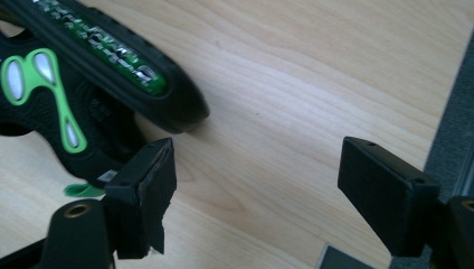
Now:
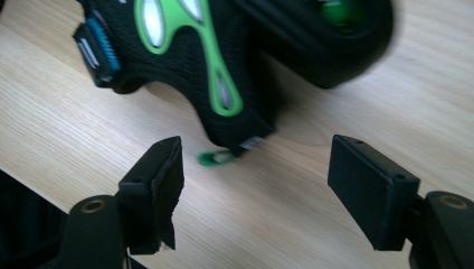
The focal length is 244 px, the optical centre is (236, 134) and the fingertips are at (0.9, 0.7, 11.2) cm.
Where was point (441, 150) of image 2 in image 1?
[280, 183]
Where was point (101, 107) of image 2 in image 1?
out of view
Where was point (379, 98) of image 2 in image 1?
[234, 142]
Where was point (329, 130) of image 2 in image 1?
[194, 168]
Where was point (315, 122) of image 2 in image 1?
[184, 162]
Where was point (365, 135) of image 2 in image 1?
[223, 172]
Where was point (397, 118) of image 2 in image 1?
[247, 157]
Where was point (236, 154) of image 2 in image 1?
[97, 185]
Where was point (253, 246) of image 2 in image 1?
out of view
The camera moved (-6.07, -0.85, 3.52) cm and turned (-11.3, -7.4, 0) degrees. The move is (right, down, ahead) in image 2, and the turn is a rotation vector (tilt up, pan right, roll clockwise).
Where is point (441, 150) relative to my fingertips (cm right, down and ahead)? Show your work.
In image 1: (280, 183)
Lens distortion: small
Corrected for the turn = (280, 183) rotated by (11.3, 7.4, 0) degrees = (312, 135)
Parallax in x = 312 - 441 = -129 px
Pixels from centre = 312 - 236 = 76 px
Depth = (focal length × move right - pixels from centre × move ahead) / parallax = (244 × (-6.07) - 76 × 3.52) / (-129) = (-1481.08 - 267.52) / (-129) = -1748.6 / (-129) = 13.6 cm
Right of the camera = (x - centre x) × depth / focal length = (441 - 236) × 13.6 / 244 = 11.4 cm
Down from the camera = (y - centre y) × depth / focal length = (150 - 134) × 13.6 / 244 = 0.9 cm
Offset = (right, down, depth) - fingertips = (11.4, 0.9, 13.6) - (0.9, 0.7, 11.2) = (10.5, 0.2, 2.4) cm
Between the fingers? no
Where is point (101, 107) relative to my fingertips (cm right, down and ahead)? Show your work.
In image 1: out of view, so can't triangulate
Estimated depth ≈ 15.4 cm
Right of the camera = (x - centre x) × depth / focal length = (101 - 236) × 15.4 / 244 = -8.5 cm
Down from the camera = (y - centre y) × depth / focal length = (107 - 134) × 15.4 / 244 = -1.7 cm
Offset = (right, down, depth) - fingertips = (-8.5, -1.7, 15.4) - (0.9, 0.7, 11.2) = (-9.4, -2.4, 4.2) cm
Between the fingers? no
